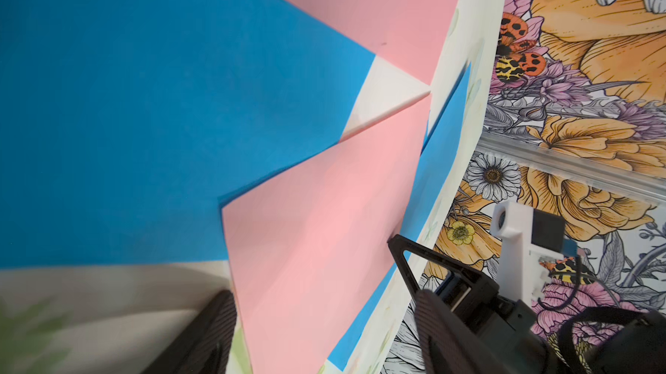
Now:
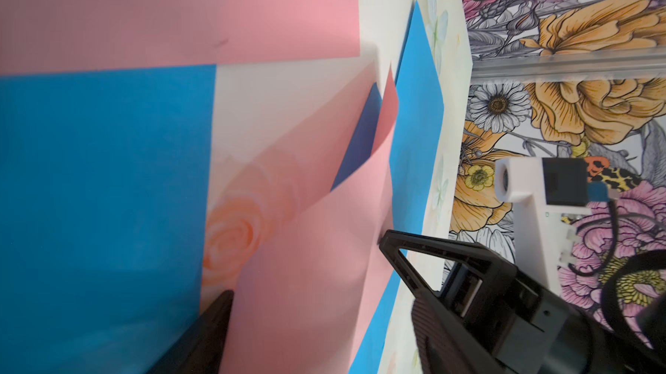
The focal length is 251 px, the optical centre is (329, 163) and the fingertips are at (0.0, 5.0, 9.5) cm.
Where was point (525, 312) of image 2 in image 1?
[502, 315]
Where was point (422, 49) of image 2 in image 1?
[461, 101]
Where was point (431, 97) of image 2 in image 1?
[452, 142]
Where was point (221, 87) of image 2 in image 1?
[371, 70]
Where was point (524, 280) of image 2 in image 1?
[503, 298]
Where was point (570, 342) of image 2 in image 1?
[528, 360]
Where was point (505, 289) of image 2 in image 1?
[488, 300]
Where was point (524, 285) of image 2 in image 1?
[503, 300]
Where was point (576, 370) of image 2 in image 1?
out of view
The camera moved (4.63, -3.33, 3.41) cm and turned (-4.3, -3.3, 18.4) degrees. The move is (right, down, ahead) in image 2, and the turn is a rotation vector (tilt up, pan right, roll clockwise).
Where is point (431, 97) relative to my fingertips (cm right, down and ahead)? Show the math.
Match in image 1: (452, 142)
Lens distortion: small
Without the rotation = (452, 142) rotated by (4.3, 3.3, -18.4) degrees = (456, 80)
Shift in x = 456 − 431 = 25 px
Pixels from centre = 456 − 329 = 127 px
Depth = (focal length × move right − pixels from centre × move ahead) ÷ shift = (251 × 4.63 − 127 × 3.41) ÷ 25 = (1162.13 − 433.07) ÷ 25 = 729.06 ÷ 25 = 29.2 cm
Right of the camera ≈ 11.9 cm
Down from the camera ≈ -7.2 cm
From the fingertips = (right, down, depth) − fingertips = (11.9, -7.2, 29.2) − (0.0, 5.0, 9.5) = (11.9, -12.2, 19.7) cm
Between the fingers? no
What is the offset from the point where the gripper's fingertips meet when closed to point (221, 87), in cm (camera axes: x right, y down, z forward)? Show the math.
Match in image 1: (371, 70)
Lens distortion: small
Without the rotation = (371, 70) rotated by (4.3, 3.3, -18.4) degrees = (351, 36)
Shift in x = 351 − 221 = 130 px
Pixels from centre = 351 − 329 = 22 px
Depth = (focal length × move right − pixels from centre × move ahead) ÷ shift = (251 × 4.63 − 22 × 3.41) ÷ 130 = (1162.13 − 75.02) ÷ 130 = 1087.11 ÷ 130 = 8.4 cm
Right of the camera = (x − centre x) × depth ÷ focal length = (221 − 329) × 8.4 ÷ 251 = -3.6 cm
Down from the camera = (y − centre y) × depth ÷ focal length = (87 − 163) × 8.4 ÷ 251 = -2.5 cm
From the fingertips = (right, down, depth) − fingertips = (-3.6, -2.5, 8.4) − (0.0, 5.0, 9.5) = (-3.6, -7.5, -1.1) cm
Between the fingers? no
